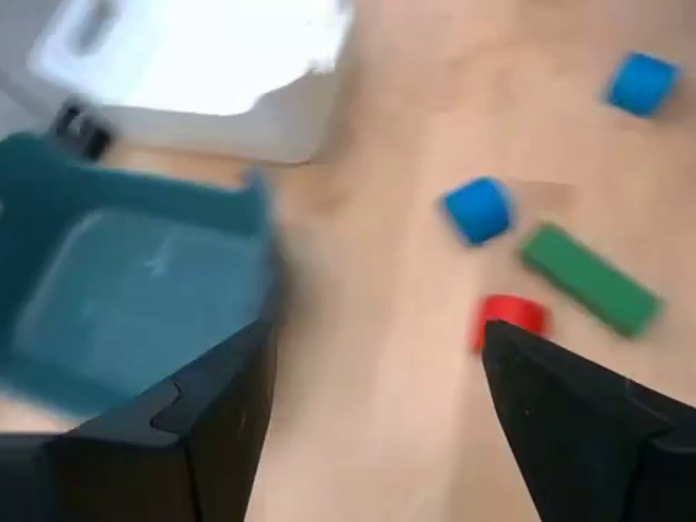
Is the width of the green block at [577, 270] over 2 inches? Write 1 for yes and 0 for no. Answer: 0
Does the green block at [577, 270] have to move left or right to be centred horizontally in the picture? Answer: Left
